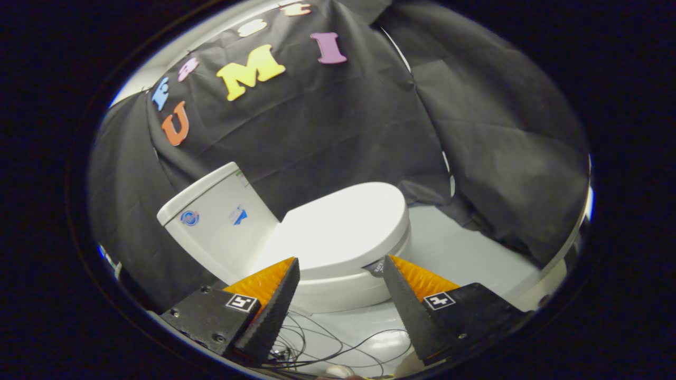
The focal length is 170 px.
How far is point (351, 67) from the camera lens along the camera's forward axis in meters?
0.706

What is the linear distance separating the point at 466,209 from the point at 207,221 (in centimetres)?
126.6

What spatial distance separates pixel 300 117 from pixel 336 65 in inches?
16.78

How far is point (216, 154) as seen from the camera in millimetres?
888

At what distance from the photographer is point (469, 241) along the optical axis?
0.656 m

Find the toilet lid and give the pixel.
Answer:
(343, 227)

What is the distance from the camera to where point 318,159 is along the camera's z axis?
3.341 ft

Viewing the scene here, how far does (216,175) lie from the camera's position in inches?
17.07

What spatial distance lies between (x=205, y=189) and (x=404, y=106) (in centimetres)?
104.6

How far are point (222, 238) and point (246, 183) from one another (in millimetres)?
284

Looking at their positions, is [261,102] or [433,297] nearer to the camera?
[433,297]

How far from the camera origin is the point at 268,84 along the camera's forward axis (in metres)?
0.706

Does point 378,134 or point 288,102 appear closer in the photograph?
point 288,102

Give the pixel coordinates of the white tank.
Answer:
[219, 219]

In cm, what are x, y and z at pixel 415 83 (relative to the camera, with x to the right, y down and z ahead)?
(37.5, -64.5, 63.6)

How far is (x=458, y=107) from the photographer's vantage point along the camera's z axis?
0.498 m

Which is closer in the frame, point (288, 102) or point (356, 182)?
point (288, 102)

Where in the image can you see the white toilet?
(338, 295)

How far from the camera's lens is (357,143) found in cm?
97.8

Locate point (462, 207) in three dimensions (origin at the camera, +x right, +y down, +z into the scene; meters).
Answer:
(0.776, 0.113, 0.900)
